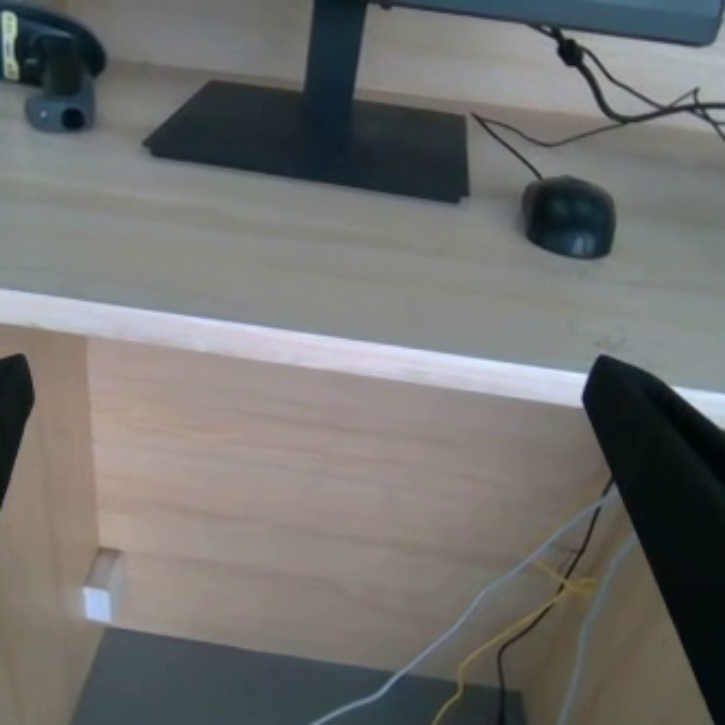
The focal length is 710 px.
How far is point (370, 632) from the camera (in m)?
1.140
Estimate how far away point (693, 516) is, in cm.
9.8
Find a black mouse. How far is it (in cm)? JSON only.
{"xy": [571, 206], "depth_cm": 42.5}
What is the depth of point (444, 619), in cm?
109.9
